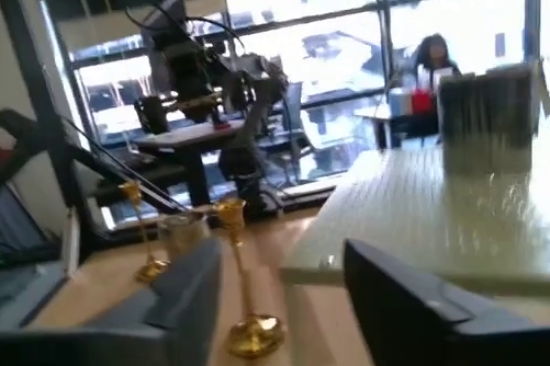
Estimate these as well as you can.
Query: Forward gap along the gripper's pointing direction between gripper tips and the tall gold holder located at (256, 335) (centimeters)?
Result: 20.9 cm
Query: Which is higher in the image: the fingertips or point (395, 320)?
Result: the fingertips
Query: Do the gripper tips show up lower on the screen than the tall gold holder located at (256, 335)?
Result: no
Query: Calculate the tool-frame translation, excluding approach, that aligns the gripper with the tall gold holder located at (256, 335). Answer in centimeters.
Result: left by 0.9 cm, down by 22.8 cm
